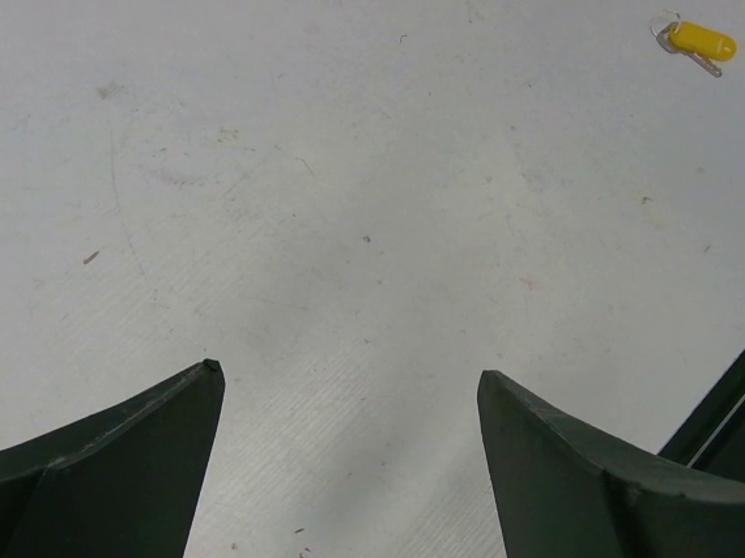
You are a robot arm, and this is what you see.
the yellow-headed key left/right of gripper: right
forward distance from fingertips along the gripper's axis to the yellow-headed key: 311 millimetres
